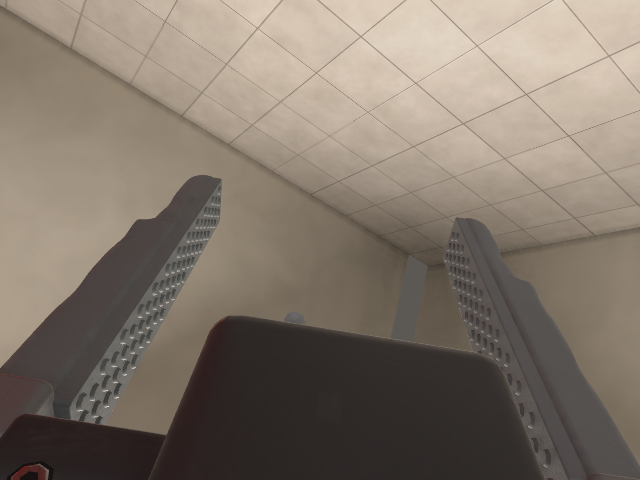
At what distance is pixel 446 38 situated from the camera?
1.712 metres

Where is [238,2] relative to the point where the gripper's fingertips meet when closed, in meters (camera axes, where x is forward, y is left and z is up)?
(1.654, 0.315, 0.895)

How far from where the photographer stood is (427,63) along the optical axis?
6.029 ft

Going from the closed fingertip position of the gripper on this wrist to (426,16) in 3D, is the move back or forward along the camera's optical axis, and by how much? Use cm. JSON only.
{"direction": "forward", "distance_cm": 148.6}

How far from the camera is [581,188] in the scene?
7.404 ft

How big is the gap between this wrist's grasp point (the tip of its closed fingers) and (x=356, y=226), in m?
3.058

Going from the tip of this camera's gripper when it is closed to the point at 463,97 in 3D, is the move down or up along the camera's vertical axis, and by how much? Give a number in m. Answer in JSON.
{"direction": "up", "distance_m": 0.570}

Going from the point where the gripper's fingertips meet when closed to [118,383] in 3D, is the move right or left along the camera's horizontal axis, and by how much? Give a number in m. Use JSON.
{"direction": "left", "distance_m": 0.046}

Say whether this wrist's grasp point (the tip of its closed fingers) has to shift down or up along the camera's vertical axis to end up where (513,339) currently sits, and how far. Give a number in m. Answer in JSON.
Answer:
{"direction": "down", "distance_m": 0.030}

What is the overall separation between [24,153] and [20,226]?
1.106 feet

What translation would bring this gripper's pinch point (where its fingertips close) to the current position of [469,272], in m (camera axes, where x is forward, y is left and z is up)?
(-0.028, -0.038, -0.017)

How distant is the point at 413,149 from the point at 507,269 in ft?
7.496

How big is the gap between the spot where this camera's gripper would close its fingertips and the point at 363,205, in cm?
283.5

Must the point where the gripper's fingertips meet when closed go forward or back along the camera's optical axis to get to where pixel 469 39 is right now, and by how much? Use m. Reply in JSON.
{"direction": "forward", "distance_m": 1.521}

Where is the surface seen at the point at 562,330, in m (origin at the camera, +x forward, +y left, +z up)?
(2.485, -1.255, -0.469)

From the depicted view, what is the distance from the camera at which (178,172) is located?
2568 millimetres

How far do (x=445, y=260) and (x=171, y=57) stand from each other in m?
2.337

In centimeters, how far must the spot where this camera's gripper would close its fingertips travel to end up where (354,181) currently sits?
261.7

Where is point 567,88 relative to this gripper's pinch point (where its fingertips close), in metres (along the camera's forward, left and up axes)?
(1.595, -0.904, 0.549)

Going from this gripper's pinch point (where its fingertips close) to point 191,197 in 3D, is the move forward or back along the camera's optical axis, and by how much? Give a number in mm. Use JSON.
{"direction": "back", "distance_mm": 23}
